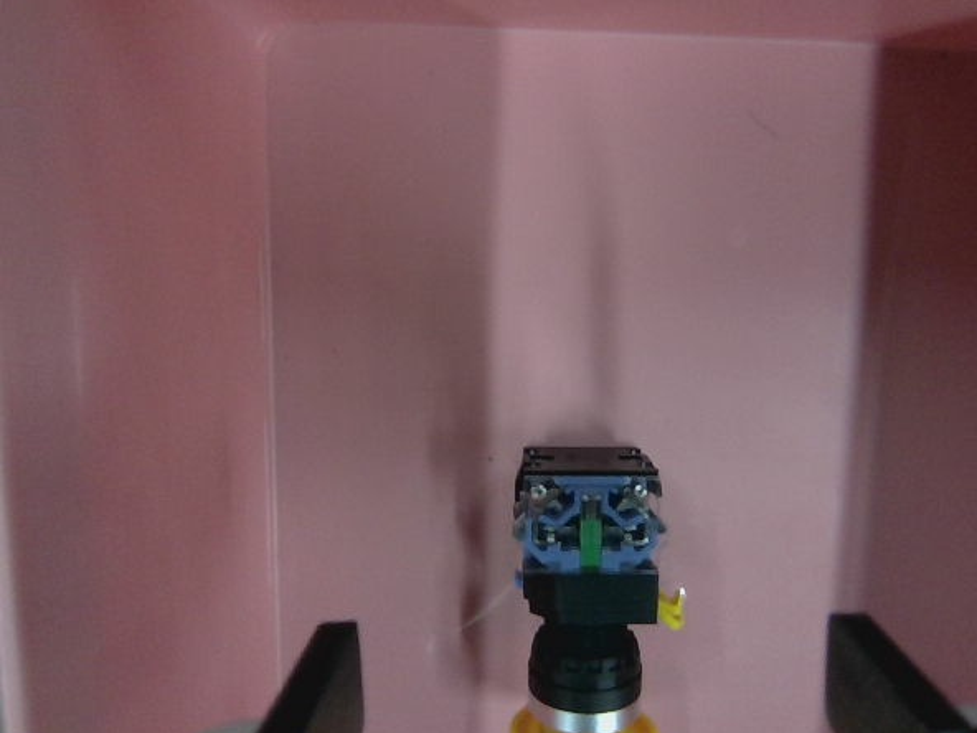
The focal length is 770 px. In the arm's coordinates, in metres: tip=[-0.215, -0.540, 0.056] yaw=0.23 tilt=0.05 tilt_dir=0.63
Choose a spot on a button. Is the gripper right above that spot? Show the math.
Button: pixel (589, 598)
Where the gripper would land: (578, 595)
Offset right in the picture ~ 0.003 m
Offset up in the picture ~ -0.002 m
Picture right, in the arm's axes = (cos(yaw), sin(yaw)) = (cos(0.23), sin(0.23)) = (0.974, 0.228)
Picture up, in the arm's axes = (-sin(yaw), cos(yaw)) = (-0.228, 0.974)
Move = offset right * picture right + offset up * picture up = 0.003 * (0.974, 0.228) + (-0.002) * (-0.228, 0.974) = (0.003, -0.001) m
New position = tip + move = (-0.215, -0.540) + (0.003, -0.001) = (-0.212, -0.541) m
Length of the move = sqrt(0.003**2 + (-0.001)**2) = 0.003 m
Lined up (within 0.02 m)? 0.003 < 0.02, so yes
